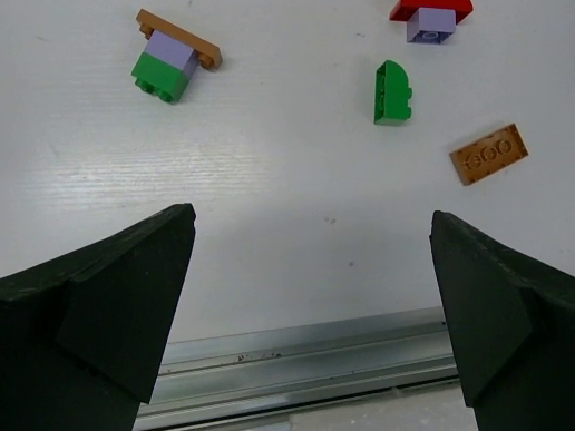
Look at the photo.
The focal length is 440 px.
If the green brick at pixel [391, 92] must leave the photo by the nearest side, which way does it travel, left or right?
right
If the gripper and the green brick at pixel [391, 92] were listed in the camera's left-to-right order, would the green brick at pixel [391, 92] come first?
no
